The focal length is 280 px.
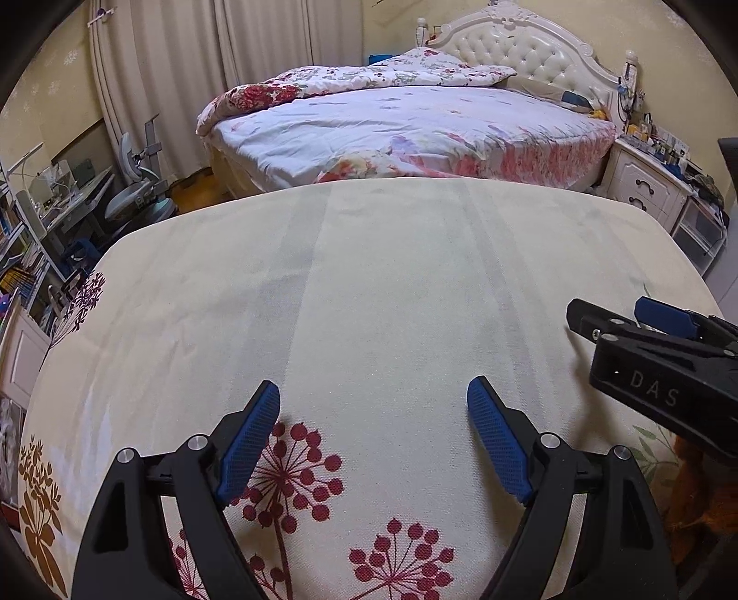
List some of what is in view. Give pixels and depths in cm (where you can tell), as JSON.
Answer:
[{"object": "grey chair", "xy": [139, 194]}, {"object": "floral quilt", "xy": [406, 125], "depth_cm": 39.1}, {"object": "cream cloth", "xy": [369, 286], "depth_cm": 17.0}, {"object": "white nightstand", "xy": [646, 189]}]

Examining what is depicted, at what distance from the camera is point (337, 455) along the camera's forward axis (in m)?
0.110

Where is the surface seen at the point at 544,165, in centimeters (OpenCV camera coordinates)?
(45.2, -38.1, 57.3)

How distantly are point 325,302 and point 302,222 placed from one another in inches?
3.58

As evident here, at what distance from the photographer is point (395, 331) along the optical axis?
14.9 cm

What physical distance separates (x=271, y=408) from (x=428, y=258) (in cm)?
13.2

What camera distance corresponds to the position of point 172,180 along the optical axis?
6.018 feet

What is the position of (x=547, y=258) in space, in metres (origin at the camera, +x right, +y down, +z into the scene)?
(0.129, -0.038, 0.178)

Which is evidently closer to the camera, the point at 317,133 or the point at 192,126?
the point at 317,133

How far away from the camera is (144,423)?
0.381 ft

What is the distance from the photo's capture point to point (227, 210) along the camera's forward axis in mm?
252

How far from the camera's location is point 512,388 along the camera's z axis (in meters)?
0.123

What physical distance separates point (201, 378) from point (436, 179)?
0.848ft

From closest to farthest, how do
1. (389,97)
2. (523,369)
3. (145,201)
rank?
(523,369), (389,97), (145,201)

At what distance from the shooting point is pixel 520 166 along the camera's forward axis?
0.508 meters

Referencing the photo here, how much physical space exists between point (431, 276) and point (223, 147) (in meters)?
0.911

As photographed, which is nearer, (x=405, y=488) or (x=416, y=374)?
(x=405, y=488)

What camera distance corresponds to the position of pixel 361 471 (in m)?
0.105
